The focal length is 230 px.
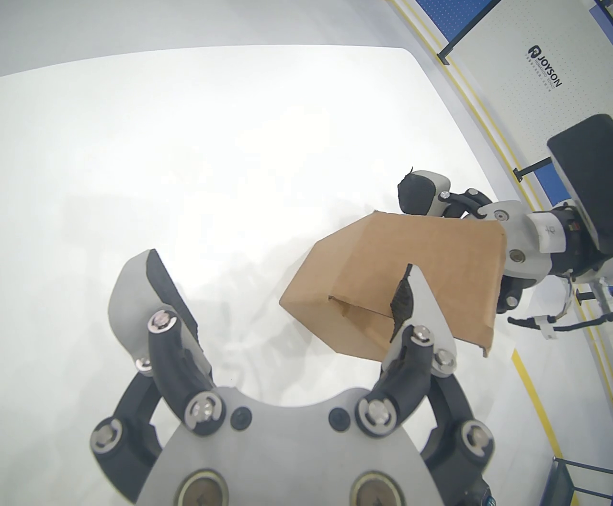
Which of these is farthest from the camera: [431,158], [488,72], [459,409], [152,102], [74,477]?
[488,72]

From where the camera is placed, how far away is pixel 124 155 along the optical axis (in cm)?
17.9

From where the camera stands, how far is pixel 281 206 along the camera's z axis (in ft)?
0.770

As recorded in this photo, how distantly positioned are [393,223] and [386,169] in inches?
8.15

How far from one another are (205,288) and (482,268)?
18.9cm

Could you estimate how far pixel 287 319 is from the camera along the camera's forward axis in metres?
0.209

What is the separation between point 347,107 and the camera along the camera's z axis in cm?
32.2

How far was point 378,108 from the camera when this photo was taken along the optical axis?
0.356 metres

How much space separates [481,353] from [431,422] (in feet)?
0.490

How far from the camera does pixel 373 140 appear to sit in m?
0.330

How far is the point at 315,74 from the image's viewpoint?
308 millimetres

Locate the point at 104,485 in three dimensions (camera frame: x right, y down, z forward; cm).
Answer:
(-11.9, 14.4, 12.6)

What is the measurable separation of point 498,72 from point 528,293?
2683 mm

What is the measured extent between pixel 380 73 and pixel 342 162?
0.241 meters

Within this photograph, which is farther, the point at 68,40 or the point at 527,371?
the point at 527,371

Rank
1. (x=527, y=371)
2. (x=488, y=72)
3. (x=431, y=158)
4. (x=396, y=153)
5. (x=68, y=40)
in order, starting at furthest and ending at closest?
(x=488, y=72)
(x=527, y=371)
(x=68, y=40)
(x=431, y=158)
(x=396, y=153)

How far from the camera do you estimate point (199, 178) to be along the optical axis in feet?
0.667

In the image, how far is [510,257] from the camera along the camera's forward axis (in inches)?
6.67

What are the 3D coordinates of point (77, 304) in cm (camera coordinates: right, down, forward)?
(-14.4, 3.1, 14.5)

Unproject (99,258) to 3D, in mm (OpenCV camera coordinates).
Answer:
(-138, 1, 157)

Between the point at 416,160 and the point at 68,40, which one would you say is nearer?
the point at 416,160

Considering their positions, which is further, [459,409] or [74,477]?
[74,477]

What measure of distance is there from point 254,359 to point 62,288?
0.474 feet
